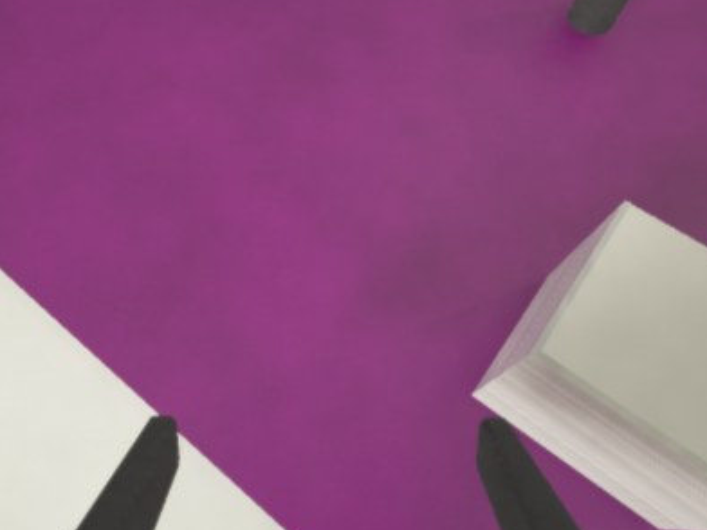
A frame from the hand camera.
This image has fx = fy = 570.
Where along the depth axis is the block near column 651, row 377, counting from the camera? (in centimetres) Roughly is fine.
From where the picture was taken, the block near column 651, row 377 is about 13 centimetres away.

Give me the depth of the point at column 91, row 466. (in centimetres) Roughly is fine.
The point at column 91, row 466 sits 17 centimetres from the camera.

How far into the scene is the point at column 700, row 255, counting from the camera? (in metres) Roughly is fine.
In camera coordinates, the point at column 700, row 255 has a depth of 0.14 metres.

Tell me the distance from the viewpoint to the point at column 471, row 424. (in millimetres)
The point at column 471, row 424 appears at a camera distance of 176 millimetres.

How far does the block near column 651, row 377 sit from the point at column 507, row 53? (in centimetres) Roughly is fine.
Between the point at column 507, row 53 and the block near column 651, row 377, the distance is 15 centimetres.

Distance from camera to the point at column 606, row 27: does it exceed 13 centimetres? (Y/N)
Y

